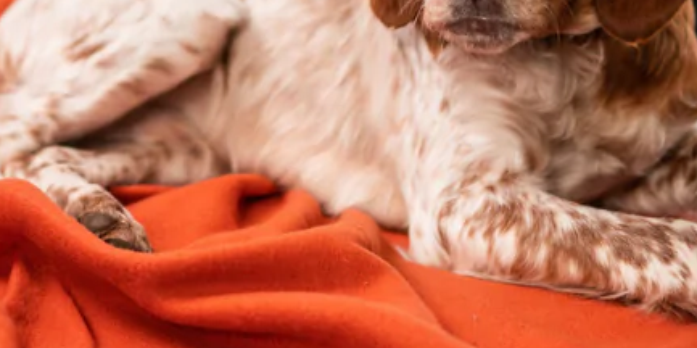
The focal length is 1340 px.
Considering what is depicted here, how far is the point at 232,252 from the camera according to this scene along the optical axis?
1327mm

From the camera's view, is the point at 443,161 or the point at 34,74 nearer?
the point at 443,161

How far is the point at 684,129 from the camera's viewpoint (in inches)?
64.3

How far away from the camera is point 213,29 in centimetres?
180

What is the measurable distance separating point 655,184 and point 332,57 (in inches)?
18.0

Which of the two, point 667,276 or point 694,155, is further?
point 694,155

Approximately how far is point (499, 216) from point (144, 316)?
386 millimetres

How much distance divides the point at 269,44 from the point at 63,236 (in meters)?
0.56

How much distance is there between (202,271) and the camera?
1.32 m

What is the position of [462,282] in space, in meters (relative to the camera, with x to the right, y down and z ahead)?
(0.12, 0.12, 1.43)

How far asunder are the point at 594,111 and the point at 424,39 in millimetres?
225

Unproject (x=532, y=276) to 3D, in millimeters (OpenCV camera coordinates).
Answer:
(194, 108, 1418)

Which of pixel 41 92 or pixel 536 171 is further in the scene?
pixel 41 92

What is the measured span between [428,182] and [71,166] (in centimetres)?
47

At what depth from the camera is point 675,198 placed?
165cm

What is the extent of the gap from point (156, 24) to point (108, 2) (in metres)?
0.11

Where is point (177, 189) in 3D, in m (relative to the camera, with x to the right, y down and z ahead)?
(-0.21, 0.02, 1.71)

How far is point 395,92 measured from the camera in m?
1.70

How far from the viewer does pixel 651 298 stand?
1360mm

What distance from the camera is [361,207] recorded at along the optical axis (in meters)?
1.68

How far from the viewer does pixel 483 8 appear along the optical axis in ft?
4.68
